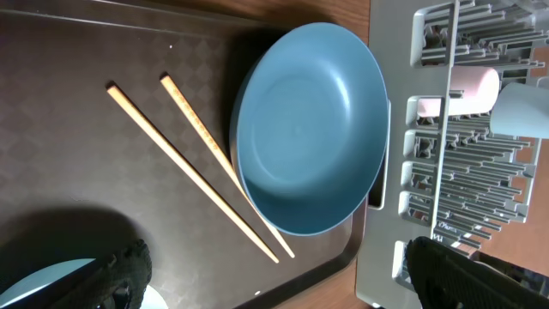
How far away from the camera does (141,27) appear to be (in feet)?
0.659

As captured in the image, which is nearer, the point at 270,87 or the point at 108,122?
the point at 108,122

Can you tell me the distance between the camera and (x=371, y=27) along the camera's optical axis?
354 mm

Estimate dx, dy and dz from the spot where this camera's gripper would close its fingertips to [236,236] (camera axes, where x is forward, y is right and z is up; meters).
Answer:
(0.186, -0.040, -0.049)

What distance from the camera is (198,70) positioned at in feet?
0.761

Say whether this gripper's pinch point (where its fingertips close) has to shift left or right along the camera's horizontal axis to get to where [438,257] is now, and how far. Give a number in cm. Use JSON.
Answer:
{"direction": "right", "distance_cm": 4.7}

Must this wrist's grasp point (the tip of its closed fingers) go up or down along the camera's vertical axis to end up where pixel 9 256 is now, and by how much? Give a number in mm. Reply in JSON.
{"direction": "down", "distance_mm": 32}

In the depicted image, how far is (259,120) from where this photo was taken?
274 millimetres

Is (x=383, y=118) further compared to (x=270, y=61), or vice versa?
(x=383, y=118)

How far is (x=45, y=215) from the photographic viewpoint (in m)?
0.186

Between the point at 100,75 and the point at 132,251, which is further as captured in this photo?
the point at 100,75

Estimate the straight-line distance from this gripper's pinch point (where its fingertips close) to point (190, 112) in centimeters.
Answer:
16.7

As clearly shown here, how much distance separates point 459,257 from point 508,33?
69.7 centimetres

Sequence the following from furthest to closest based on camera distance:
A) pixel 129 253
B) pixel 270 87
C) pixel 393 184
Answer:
1. pixel 393 184
2. pixel 270 87
3. pixel 129 253

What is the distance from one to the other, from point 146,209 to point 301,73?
7.74 inches

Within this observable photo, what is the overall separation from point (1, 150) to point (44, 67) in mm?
57

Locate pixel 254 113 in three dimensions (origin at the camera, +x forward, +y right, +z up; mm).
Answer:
(268, -21, 39)

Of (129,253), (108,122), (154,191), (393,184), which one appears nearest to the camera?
(129,253)

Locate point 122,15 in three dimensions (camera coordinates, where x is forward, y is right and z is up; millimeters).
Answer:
(193, -108, 97)

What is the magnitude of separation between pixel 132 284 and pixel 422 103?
34.4cm

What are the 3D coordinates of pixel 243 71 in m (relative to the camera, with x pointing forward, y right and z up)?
(0.257, -0.031, 0.076)

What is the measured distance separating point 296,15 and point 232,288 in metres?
0.291

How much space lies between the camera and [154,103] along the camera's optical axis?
216mm

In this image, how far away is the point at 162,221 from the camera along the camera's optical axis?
23.4cm

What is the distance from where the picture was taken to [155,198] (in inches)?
8.97

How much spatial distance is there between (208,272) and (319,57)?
0.242 m

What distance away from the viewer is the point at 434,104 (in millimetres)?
324
